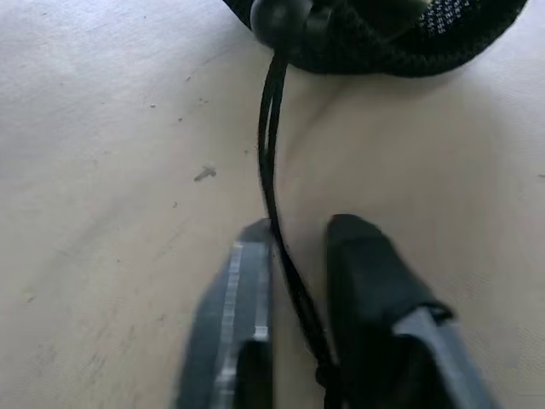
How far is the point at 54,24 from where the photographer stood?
0.183 metres

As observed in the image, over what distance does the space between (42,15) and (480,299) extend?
0.817 ft

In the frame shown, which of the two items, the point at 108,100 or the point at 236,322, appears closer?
the point at 236,322

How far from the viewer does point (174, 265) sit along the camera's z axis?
0.099m

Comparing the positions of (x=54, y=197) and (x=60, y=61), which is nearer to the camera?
(x=54, y=197)

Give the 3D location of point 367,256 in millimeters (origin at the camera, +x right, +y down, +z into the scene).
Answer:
(22, 11, 76)

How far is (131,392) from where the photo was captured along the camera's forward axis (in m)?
0.082

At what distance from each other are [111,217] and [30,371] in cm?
4.7

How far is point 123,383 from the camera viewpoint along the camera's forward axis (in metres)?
0.083

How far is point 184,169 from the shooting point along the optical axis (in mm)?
117

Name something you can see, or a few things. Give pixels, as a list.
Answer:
- cord [270, 128]

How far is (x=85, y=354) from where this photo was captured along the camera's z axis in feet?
0.288

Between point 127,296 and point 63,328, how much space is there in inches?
0.73

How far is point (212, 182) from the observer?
0.112 metres

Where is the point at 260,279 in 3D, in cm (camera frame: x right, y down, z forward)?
(-0.2, 1.5, 6.9)

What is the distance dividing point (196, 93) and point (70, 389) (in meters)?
0.108

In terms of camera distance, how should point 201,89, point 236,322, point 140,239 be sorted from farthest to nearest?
point 201,89
point 140,239
point 236,322

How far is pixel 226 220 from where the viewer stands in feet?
0.341
